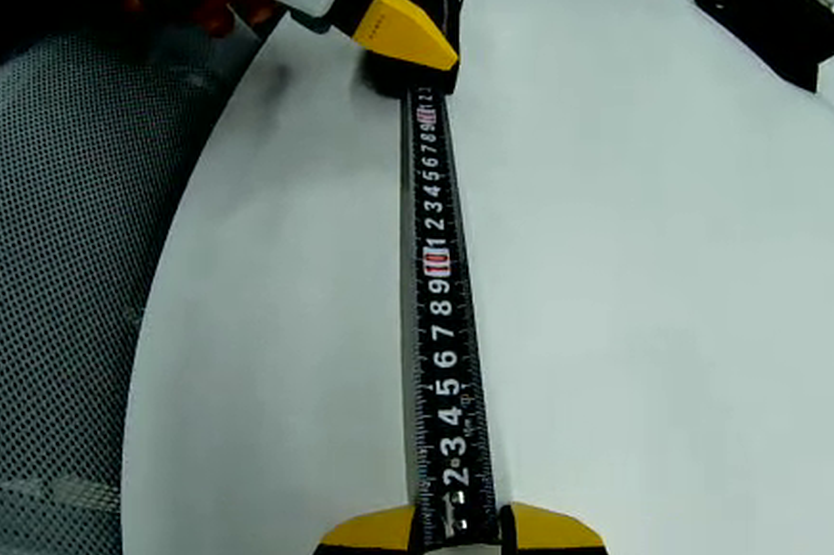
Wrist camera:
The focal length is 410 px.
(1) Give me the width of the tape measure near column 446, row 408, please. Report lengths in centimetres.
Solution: approximately 2.4 centimetres
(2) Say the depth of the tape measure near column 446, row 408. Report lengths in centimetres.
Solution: approximately 12.3 centimetres
